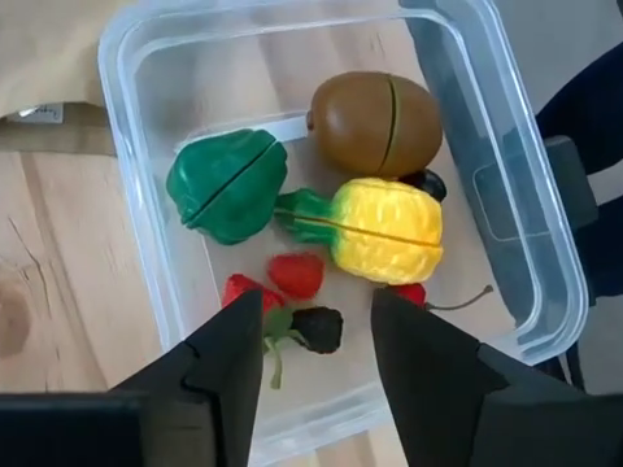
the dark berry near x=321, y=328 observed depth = 20.0 centimetres
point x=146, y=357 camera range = 19.5 centimetres
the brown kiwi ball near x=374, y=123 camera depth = 19.5 centimetres
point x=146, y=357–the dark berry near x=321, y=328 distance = 8.5 centimetres
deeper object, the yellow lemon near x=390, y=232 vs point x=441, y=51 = point x=441, y=51
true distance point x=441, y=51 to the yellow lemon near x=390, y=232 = 10.3 centimetres
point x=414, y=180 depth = 21.1 centimetres
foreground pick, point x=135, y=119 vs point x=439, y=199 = point x=135, y=119
